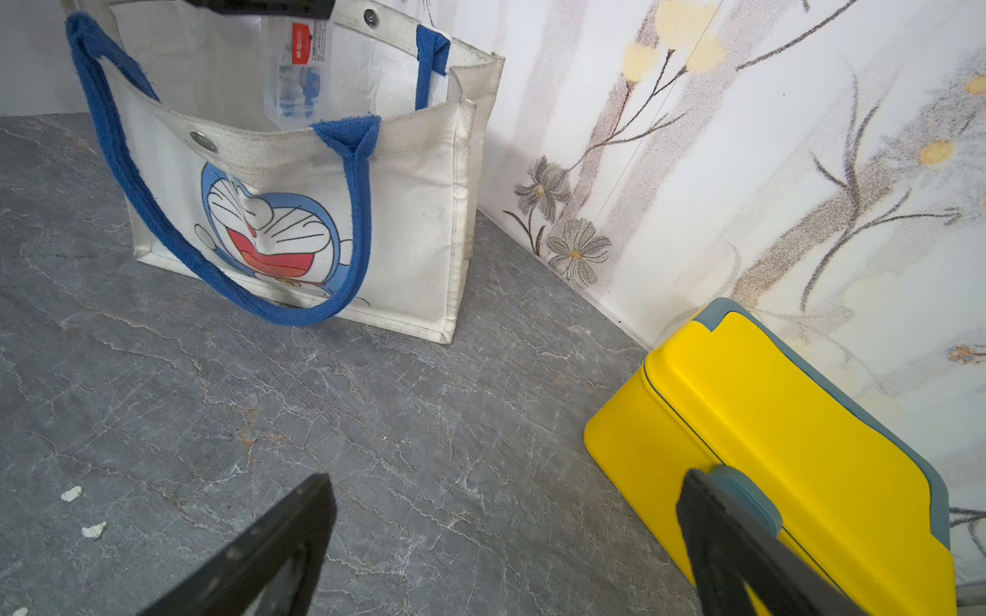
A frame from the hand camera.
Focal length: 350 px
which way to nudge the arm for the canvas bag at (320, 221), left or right Left
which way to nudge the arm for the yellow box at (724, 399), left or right Right
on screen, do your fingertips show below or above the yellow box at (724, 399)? Below
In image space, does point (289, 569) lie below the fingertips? Yes
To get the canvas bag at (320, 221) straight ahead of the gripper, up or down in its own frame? Up
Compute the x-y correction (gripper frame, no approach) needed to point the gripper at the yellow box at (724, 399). 0.163 m to the right / 0.087 m down
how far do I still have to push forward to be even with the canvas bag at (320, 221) 0.185 m
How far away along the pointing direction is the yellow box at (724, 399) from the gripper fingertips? 0.136 m
